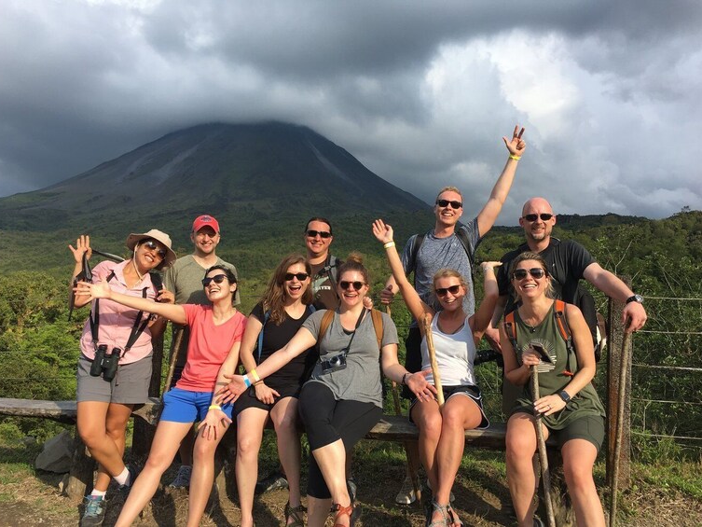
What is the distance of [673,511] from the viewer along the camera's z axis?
3615 mm

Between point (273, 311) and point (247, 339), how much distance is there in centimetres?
27

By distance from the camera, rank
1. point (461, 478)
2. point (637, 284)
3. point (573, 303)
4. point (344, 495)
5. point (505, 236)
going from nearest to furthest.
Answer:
point (344, 495), point (573, 303), point (461, 478), point (637, 284), point (505, 236)

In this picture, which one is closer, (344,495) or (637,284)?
(344,495)

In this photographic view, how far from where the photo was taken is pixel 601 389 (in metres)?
7.13

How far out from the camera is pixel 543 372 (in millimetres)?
3162

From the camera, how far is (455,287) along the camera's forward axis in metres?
3.47

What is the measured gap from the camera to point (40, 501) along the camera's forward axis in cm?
401

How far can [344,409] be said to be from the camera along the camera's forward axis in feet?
10.6

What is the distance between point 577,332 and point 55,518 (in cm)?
392

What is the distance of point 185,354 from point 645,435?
3949mm

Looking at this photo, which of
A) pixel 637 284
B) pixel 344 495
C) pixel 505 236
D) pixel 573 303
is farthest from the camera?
pixel 505 236

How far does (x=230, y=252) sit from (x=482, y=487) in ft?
182

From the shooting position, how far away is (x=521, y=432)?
3.03m

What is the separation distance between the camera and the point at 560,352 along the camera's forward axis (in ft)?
10.3

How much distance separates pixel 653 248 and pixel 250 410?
15424mm

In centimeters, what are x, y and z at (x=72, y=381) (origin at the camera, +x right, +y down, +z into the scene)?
(-501, 213, 918)

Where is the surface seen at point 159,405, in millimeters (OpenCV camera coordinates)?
(-1488, 1104, 3982)

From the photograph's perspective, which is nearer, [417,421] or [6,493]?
[417,421]

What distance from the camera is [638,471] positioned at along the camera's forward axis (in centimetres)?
397

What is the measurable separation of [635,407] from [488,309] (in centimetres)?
357

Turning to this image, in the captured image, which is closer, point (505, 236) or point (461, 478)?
point (461, 478)

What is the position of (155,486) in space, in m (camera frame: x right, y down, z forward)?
(-1.27, 1.44, 3.31)
